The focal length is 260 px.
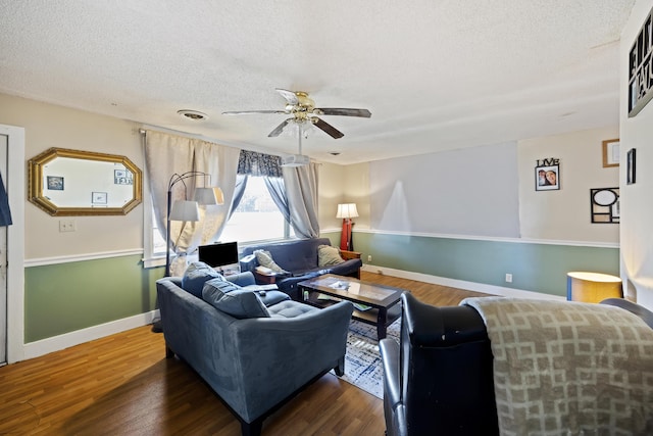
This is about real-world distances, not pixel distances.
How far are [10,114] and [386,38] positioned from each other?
10.4 ft

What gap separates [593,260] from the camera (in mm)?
3307

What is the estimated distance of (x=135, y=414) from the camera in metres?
1.71

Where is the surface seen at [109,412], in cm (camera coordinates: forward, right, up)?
(173, -142, -127)

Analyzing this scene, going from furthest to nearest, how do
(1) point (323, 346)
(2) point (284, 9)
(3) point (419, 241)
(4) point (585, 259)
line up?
(3) point (419, 241)
(4) point (585, 259)
(1) point (323, 346)
(2) point (284, 9)

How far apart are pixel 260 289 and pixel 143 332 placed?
1.41 metres

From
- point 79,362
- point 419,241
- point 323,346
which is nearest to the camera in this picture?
point 323,346

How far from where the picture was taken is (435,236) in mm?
4629

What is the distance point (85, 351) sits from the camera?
246 centimetres

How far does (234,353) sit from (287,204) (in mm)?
3406

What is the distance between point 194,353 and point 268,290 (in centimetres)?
102

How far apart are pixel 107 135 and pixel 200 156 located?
3.10 ft

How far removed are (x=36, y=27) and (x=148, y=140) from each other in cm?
165

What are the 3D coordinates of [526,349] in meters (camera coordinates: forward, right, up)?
(0.65, 0.49, -0.32)

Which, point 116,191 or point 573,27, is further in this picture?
point 116,191

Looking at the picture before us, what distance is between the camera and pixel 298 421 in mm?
1651

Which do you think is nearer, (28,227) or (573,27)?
(573,27)

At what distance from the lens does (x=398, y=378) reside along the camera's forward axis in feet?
3.63

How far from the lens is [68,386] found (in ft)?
6.50

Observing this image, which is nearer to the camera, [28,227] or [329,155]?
[28,227]

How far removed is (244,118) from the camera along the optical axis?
2.88 metres

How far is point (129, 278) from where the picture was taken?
2.94 meters

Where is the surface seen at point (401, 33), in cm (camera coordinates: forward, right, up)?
(150, 42, 105)
